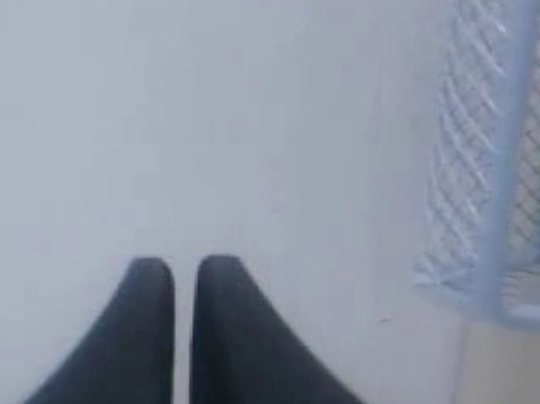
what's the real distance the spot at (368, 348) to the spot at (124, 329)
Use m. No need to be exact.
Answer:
Somewhere around 0.32 meters.
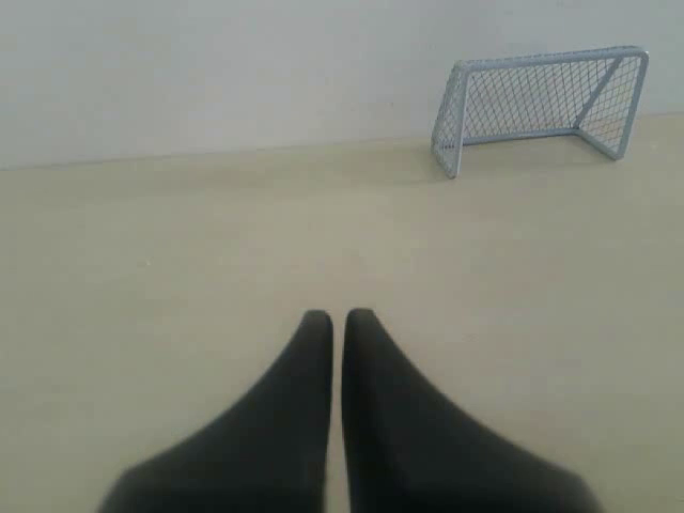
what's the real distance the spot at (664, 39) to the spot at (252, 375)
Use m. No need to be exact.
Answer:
Somewhere around 0.64 meters.
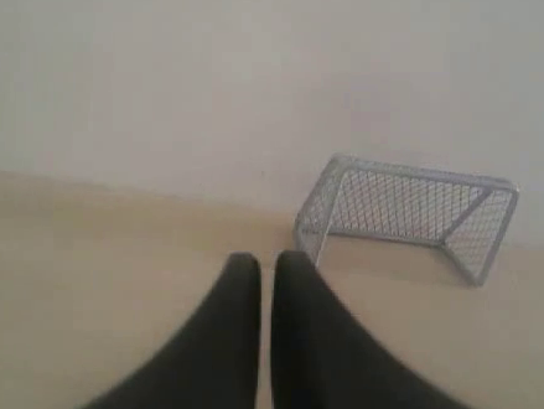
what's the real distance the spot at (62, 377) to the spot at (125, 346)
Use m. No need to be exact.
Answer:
Somewhere around 0.05 meters.
